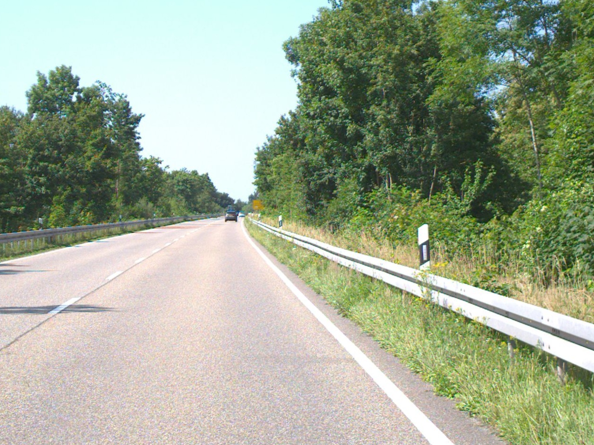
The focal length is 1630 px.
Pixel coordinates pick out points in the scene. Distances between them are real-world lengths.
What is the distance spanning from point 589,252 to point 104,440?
14.1 m

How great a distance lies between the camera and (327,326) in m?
21.4

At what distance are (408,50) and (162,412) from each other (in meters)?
43.2

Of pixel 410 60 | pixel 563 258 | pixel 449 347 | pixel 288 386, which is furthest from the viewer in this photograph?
pixel 410 60

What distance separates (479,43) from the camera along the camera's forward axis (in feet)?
113

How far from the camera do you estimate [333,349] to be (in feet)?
58.4

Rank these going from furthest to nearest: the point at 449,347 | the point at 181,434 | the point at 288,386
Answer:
the point at 449,347 → the point at 288,386 → the point at 181,434

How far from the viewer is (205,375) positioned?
15.0m

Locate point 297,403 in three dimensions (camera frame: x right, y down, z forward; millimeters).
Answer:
(0, 1418, 12801)

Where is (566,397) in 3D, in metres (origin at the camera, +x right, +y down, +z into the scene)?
(1.81, 1.17, 10.99)

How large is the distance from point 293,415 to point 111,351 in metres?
5.51

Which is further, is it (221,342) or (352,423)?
(221,342)

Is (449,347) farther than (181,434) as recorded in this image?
Yes

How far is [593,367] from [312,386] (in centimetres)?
382

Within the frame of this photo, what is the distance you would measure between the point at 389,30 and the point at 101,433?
152 ft

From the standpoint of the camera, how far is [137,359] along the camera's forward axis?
16.5 m

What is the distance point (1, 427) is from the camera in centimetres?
1139

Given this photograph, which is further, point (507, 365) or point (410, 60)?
point (410, 60)

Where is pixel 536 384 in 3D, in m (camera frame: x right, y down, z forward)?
(1.71, 1.15, 11.69)

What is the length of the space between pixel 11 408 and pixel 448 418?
336cm

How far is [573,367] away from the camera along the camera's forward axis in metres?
11.7

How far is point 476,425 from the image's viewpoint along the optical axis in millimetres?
11630

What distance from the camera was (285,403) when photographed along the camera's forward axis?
12865mm
